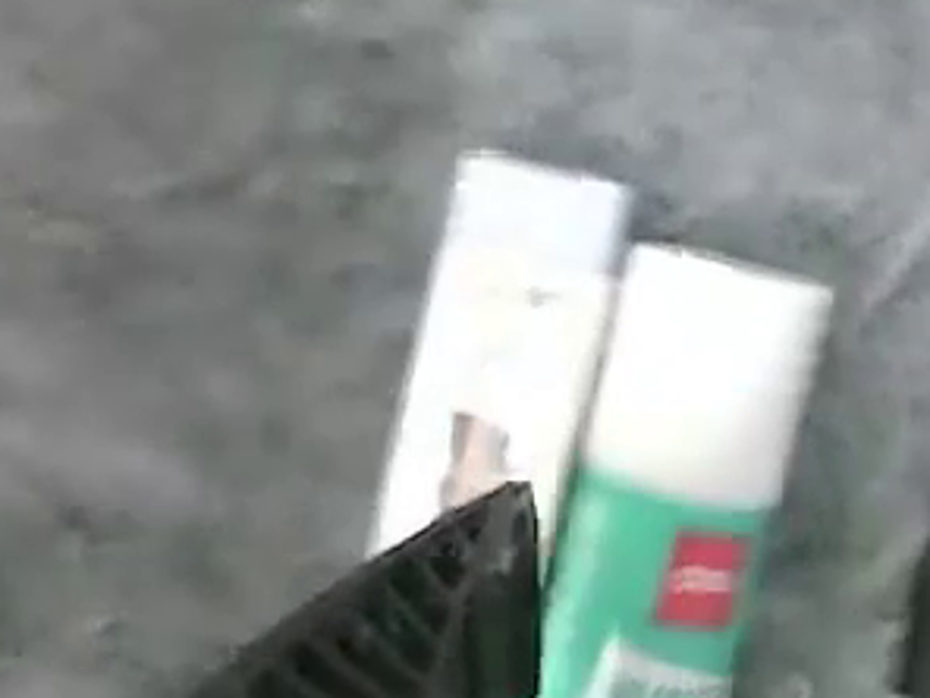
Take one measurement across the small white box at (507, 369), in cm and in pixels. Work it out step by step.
Real size: about 2.0 cm
Edges: (413, 346), (590, 390)
Apparent size = sqrt((590 - 413)^2 + (390 - 346)^2) = 182 px
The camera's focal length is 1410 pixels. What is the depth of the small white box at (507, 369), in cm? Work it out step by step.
Distance from the camera = focal length * real size / apparent size = 1410 * 2.0 / 182 = 15.5 cm
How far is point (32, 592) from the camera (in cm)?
15.0
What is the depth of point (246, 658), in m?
0.10
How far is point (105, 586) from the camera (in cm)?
15.0
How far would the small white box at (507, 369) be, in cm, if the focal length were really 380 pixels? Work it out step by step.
Distance from the camera = focal length * real size / apparent size = 380 * 2.0 / 182 = 4.2 cm
